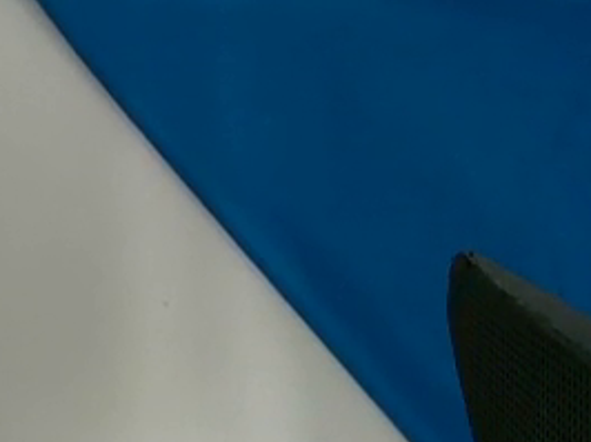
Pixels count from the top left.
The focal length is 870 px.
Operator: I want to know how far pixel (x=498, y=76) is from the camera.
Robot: I'd say 23in.
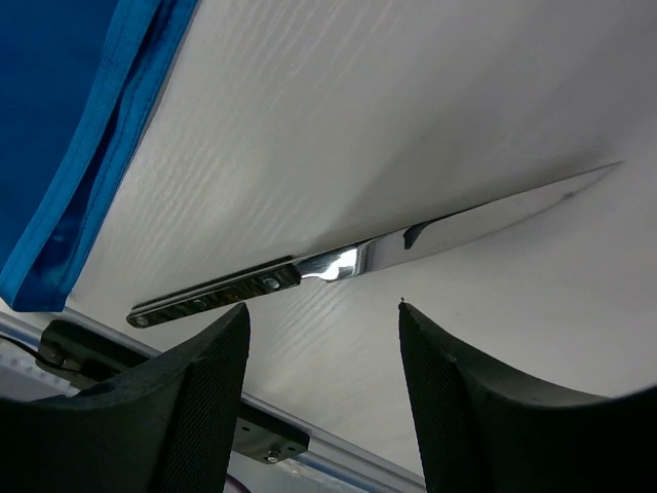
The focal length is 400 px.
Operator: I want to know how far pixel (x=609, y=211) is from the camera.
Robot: I'd say 5in.
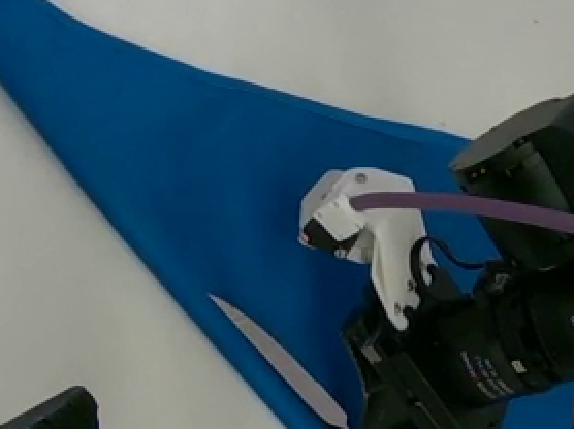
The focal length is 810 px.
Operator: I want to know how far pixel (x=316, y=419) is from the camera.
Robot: I'd say 18in.
